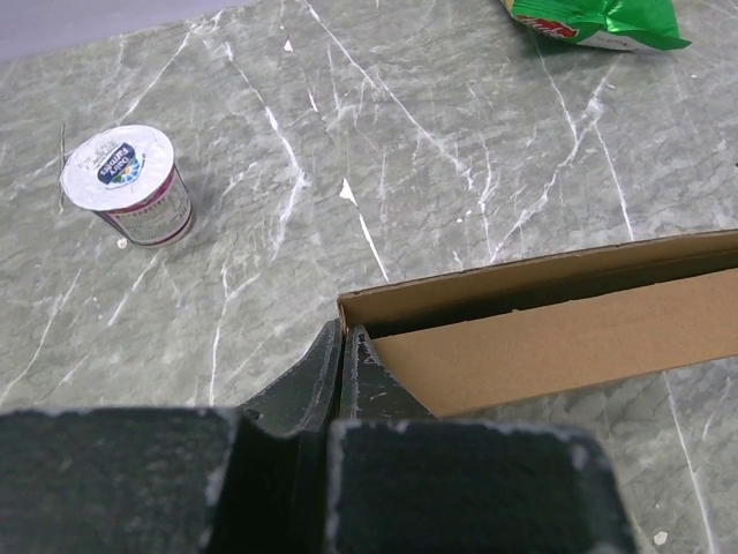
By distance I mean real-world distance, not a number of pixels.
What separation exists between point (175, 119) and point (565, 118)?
345mm

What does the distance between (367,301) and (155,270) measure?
23.3 centimetres

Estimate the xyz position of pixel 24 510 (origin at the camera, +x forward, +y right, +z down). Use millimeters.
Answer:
(30, -23, 15)

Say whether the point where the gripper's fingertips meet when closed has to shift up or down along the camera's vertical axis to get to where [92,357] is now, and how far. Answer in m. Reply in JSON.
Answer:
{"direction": "down", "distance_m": 0.034}

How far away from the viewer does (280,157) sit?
379mm

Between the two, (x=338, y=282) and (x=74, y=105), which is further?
(x=74, y=105)

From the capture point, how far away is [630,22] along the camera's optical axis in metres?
0.38

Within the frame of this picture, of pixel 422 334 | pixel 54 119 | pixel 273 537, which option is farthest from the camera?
pixel 54 119

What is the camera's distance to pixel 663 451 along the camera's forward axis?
0.852ft

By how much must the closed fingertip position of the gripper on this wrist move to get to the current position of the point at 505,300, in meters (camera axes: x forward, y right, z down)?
(0.029, 0.060, -0.010)

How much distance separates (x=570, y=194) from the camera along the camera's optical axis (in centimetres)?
34.8

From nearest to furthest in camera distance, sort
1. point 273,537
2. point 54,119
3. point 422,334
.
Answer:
point 273,537, point 422,334, point 54,119

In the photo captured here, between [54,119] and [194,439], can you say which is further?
[54,119]

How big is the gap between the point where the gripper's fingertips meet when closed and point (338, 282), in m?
0.17

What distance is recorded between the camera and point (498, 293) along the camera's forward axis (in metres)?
0.17

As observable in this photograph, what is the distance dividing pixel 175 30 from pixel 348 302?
1.494ft

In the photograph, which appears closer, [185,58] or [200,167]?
[200,167]

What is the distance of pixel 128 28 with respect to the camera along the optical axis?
1.559ft

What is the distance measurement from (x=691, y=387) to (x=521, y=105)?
0.846 ft

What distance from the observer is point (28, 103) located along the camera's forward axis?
42.5 centimetres

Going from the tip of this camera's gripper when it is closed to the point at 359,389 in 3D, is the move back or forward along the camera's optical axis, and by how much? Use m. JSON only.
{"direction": "back", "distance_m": 0.060}

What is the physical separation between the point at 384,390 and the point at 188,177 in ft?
1.11

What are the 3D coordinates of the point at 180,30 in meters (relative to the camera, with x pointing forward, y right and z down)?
(0.468, -0.196, -0.261)

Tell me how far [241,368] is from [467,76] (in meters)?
0.33

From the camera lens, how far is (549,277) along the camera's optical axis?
17.3 centimetres

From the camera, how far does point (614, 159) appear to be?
36.3cm

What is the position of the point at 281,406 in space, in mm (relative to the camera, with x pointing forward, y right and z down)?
(80, -15, 23)
